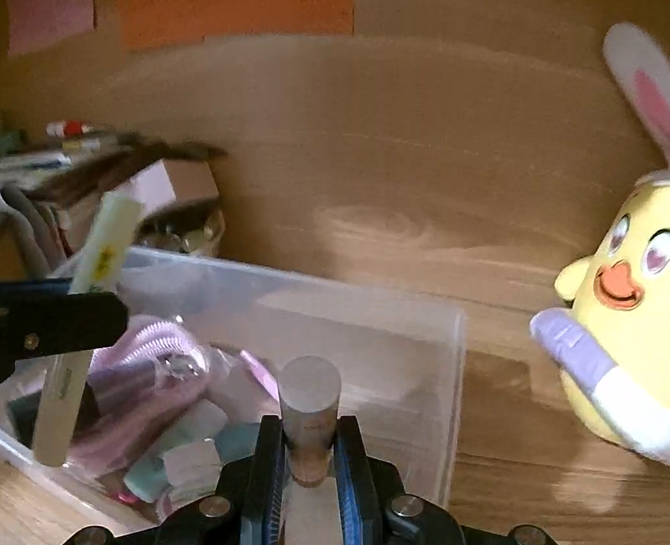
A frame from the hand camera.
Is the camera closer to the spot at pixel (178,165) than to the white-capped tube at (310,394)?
No.
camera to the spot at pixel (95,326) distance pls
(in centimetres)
11cm.
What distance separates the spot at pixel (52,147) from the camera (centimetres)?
The spot at pixel (52,147) sits about 30cm away.
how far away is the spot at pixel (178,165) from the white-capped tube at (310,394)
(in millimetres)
Best guess: 257mm.
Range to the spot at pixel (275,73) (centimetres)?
Around 28cm.
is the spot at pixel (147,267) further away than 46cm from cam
No.
